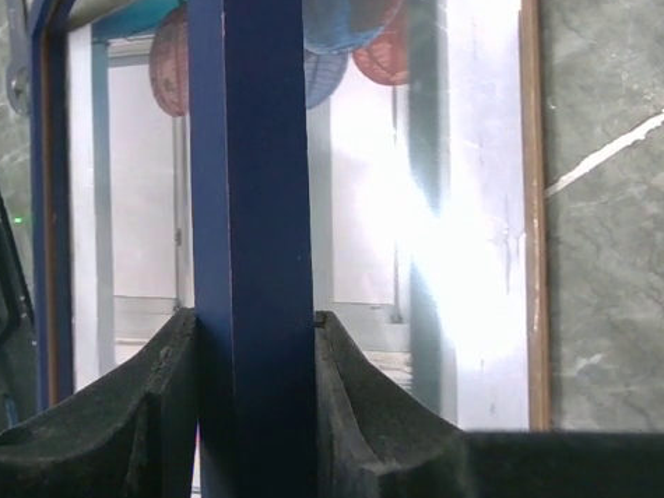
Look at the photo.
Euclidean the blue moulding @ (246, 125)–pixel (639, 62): 13.7 cm.
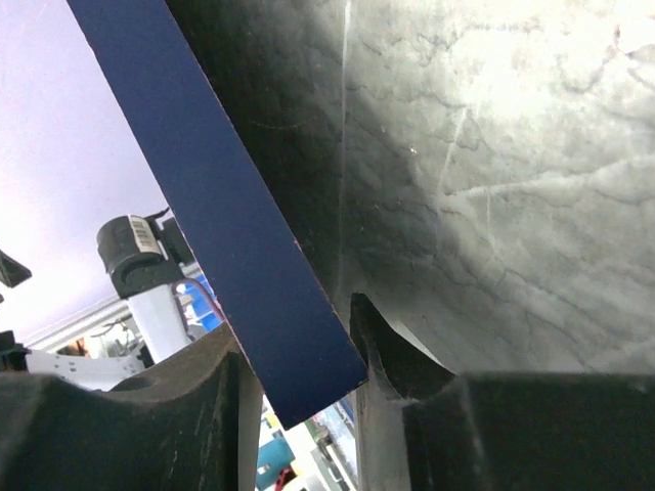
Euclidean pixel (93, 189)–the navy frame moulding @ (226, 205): 75.9 cm.
